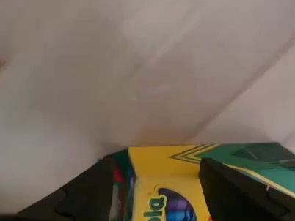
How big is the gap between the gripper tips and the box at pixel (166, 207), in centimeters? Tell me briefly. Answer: The distance separating the box at pixel (166, 207) from the fingertips is 1.8 centimeters.
